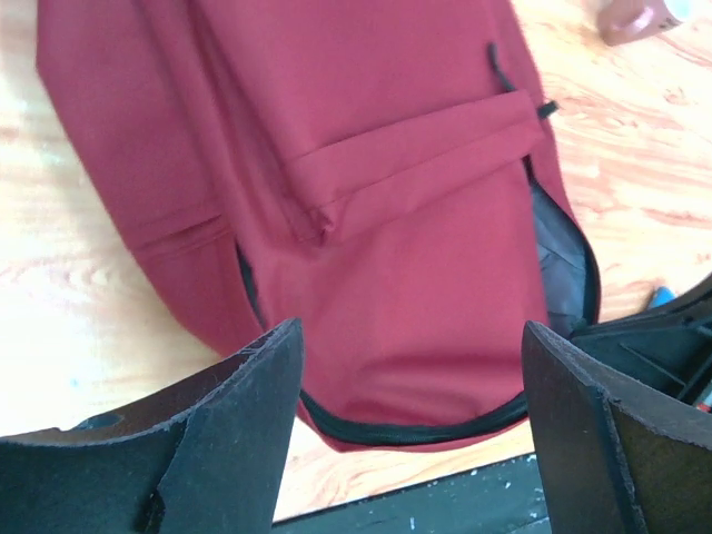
Input: Along the line the hand is pointing, how far ahead of the fingertips does the bag at <312, 138> lie?
1. 1.2 inches 2. 2.4 inches 3. 4.9 inches
Output: 3. 4.9 inches
Input: Measure the sideways offset of the bag at <312, 138> from the jaws.
1. 2.1 inches to the right 2. 2.1 inches to the left
Output: 2. 2.1 inches to the left
